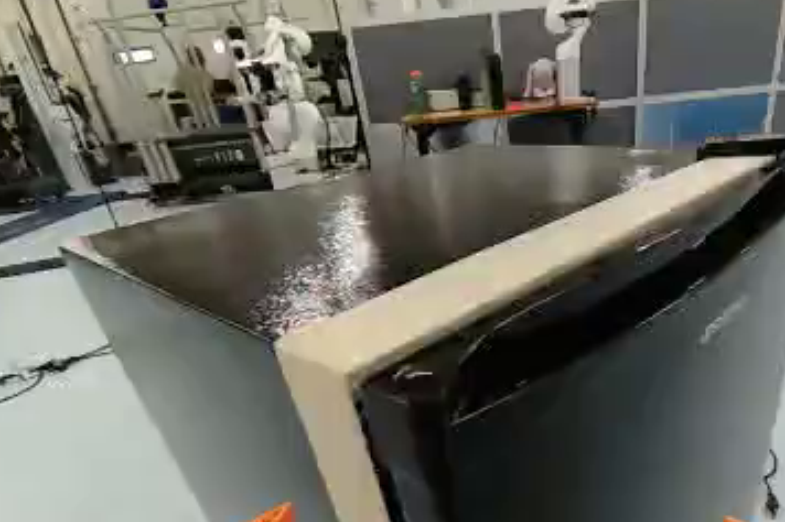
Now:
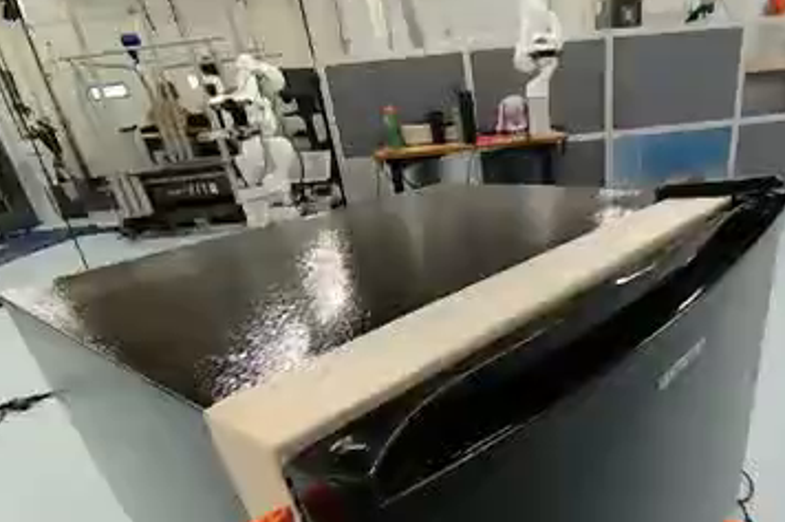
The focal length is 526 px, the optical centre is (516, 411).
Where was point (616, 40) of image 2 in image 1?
[651, 1]
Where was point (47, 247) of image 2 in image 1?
[79, 213]
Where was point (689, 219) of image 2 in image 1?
[730, 178]
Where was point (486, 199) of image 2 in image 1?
[518, 158]
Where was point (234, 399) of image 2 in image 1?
[303, 332]
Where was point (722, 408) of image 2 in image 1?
[757, 370]
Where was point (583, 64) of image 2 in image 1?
[615, 26]
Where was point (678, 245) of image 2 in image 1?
[718, 204]
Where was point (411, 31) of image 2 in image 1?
out of view
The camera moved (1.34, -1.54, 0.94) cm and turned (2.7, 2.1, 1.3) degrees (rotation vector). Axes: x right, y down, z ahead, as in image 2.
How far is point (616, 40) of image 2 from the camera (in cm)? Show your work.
Match in image 1: (651, 1)
Lens distortion: small
Without the rotation = (651, 1) rotated by (-2.7, -2.1, -1.3) degrees = (618, 40)
Shift in x = 618 − 616 = 2 px, too small to triangulate
Depth ≈ 321.8 cm
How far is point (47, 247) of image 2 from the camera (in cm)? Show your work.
Match in image 1: (79, 213)
Lens distortion: too large to triangulate
Depth ≈ 509.9 cm
